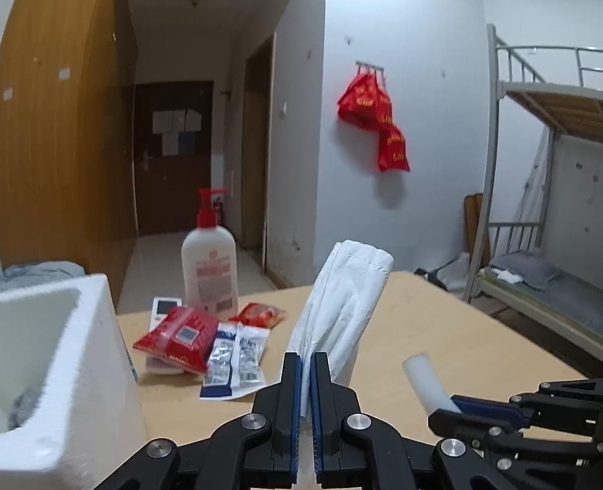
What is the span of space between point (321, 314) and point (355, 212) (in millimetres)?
1705

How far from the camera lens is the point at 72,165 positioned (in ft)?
3.817

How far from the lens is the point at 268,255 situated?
8.302 feet

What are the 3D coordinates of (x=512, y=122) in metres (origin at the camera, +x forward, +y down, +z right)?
(1.891, -1.057, 1.675)

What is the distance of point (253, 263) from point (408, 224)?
148.7cm

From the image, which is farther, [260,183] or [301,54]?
[260,183]

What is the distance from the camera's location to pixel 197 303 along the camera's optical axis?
418 mm

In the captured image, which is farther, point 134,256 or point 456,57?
point 134,256

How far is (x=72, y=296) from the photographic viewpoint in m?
0.182

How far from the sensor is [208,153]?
12.470ft

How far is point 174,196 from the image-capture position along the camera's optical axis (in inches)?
148.07

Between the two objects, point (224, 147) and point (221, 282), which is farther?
point (224, 147)

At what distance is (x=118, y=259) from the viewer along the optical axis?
217.9cm

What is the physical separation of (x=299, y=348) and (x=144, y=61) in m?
4.338

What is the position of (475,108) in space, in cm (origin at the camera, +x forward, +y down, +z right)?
(201.4, -115.6, 139.0)

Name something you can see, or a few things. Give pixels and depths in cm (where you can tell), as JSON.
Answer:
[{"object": "bunk bed", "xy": [574, 299]}, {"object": "lotion pump bottle", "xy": [209, 275], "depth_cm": 41.4}, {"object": "folded white cloth", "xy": [344, 300], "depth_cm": 15.6}, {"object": "white foam box", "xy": [5, 374]}, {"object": "small white remote", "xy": [163, 307]}, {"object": "wooden table", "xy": [450, 334], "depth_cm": 43.0}]

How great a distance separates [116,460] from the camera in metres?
0.104

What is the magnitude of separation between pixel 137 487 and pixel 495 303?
235.6 centimetres
